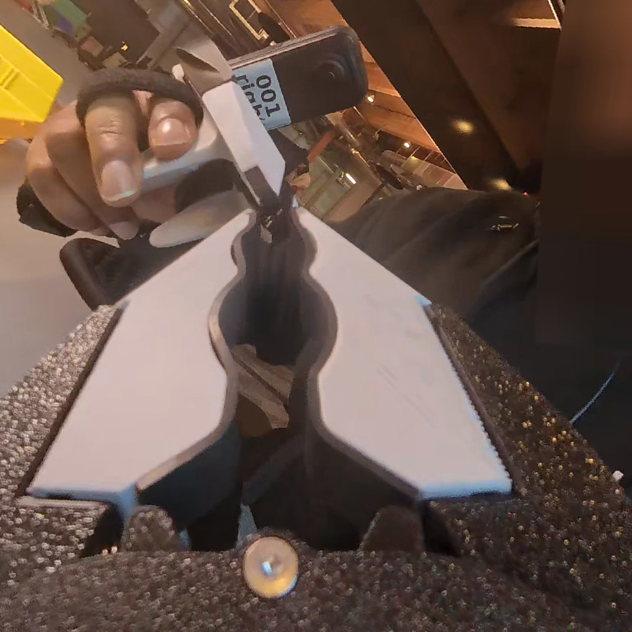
The camera sees the spot at (539,13) at a depth of 355 centimetres.
The camera sees the spot at (76,173) at a depth of 20 centimetres.
The camera sees the spot at (91,292) at a depth of 38 centimetres.
The camera sees the spot at (100,168) at a depth of 16 centimetres.
The camera sees the spot at (170,328) at a depth of 9 centimetres.
The camera sees the spot at (372,479) at a depth of 7 centimetres.
